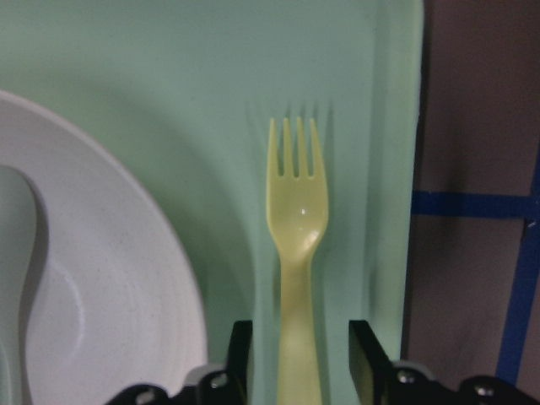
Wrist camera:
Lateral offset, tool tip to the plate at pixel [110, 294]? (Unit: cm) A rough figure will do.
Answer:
9 centimeters left
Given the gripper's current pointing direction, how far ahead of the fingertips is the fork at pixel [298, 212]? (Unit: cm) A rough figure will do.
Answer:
Approximately 1 centimeter
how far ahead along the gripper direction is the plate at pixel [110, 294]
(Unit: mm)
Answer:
Approximately 17 millimeters
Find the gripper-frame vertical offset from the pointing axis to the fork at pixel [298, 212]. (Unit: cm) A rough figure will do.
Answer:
5 centimeters up
